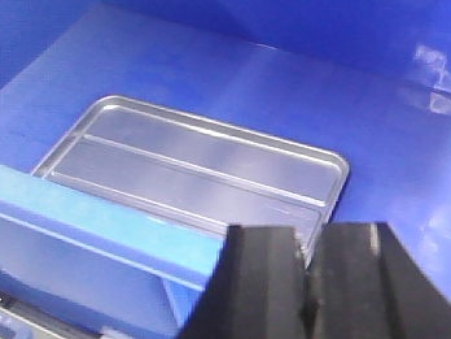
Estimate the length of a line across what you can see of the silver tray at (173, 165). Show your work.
True span ≈ 23.6 cm
Edge pixels: (64, 136), (333, 208)
Span in the image = √((333 - 64)² + (208 - 136)²) = 278 px
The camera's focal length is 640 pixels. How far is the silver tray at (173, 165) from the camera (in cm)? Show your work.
Distance = focal length · true span / span in the image = 640 · 23.6 / 278 = 54.3 cm
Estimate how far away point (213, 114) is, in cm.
57.0
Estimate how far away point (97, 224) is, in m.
0.277
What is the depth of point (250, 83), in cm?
59.7
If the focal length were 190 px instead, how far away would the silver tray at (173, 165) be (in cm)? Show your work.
Distance = focal length · true span / span in the image = 190 · 23.6 / 278 = 16.1 cm
